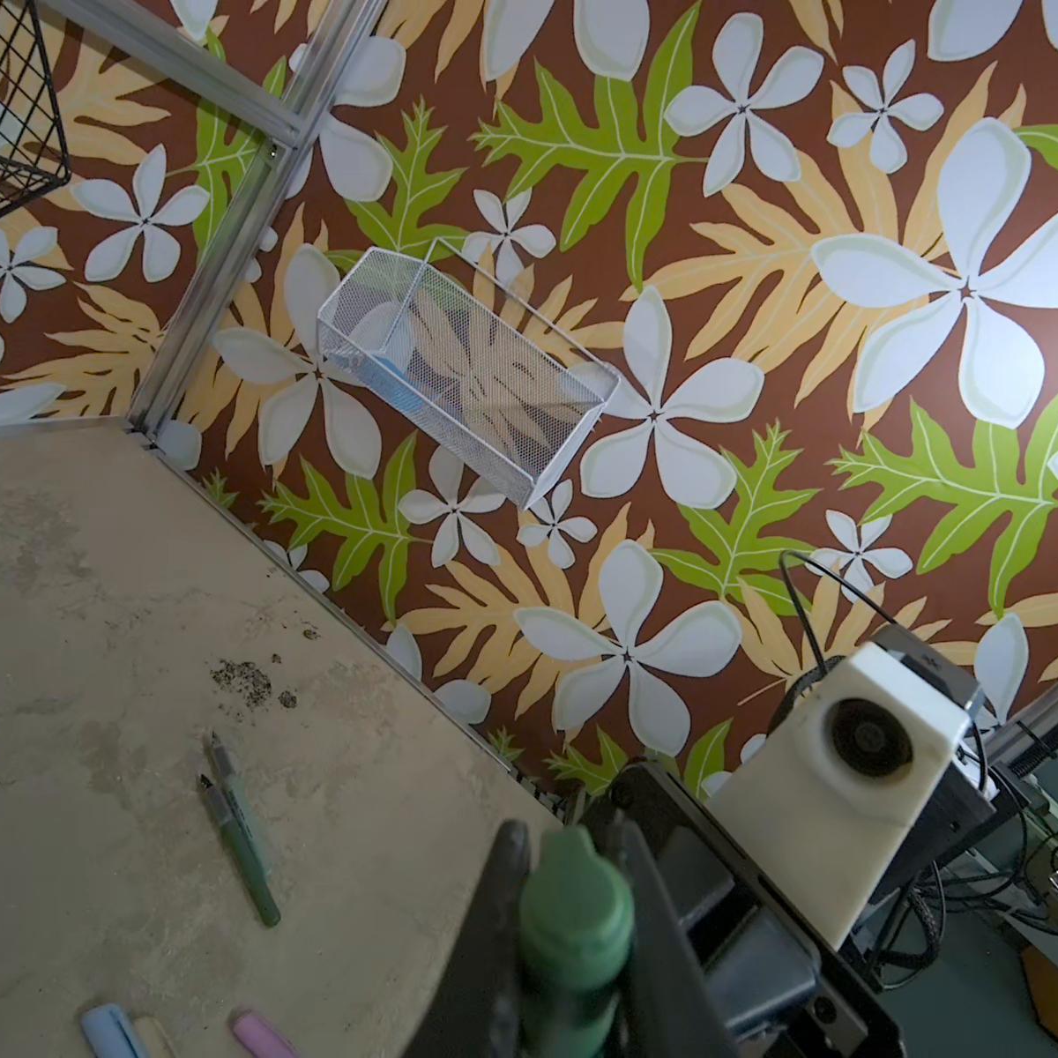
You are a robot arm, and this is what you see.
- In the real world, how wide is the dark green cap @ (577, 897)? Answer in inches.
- 0.5 in
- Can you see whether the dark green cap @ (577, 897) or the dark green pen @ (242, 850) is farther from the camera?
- the dark green pen
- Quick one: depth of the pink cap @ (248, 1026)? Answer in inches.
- 14.9 in
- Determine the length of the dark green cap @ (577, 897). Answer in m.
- 0.021 m
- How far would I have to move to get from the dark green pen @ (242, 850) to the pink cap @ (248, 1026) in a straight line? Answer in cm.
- 10.7 cm
